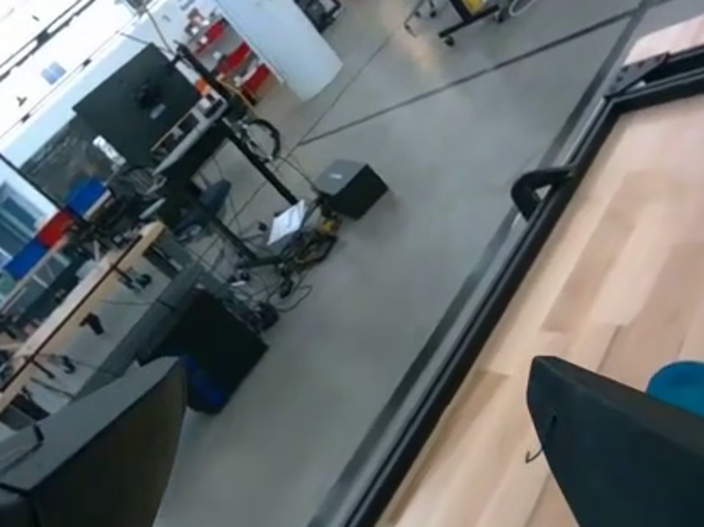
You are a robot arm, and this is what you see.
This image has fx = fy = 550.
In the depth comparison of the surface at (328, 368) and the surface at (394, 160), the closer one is the surface at (328, 368).
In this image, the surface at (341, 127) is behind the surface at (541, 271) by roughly 4.18 m.
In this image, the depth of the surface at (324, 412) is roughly 2.28 m.
